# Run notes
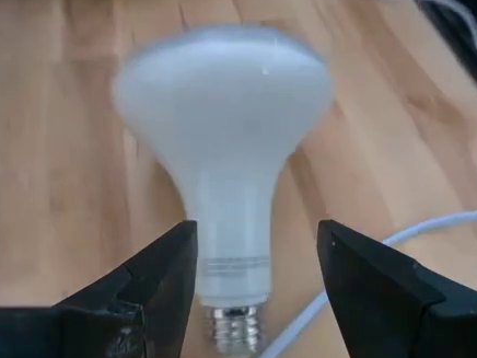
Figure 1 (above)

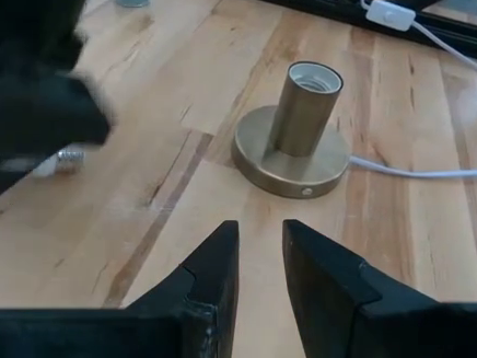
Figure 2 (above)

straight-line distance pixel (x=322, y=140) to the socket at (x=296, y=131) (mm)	51
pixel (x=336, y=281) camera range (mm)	68
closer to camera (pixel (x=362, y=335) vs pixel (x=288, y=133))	pixel (x=362, y=335)
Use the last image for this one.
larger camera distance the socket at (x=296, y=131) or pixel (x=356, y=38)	pixel (x=356, y=38)
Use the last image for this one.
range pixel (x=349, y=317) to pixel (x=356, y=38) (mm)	497
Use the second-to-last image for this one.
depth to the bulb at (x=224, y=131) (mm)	137
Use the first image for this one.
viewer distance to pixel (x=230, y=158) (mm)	138
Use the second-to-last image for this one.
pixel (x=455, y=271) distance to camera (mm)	173
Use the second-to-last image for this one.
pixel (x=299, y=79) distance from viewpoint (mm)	145
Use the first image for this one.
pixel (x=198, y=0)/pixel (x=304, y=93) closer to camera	pixel (x=304, y=93)
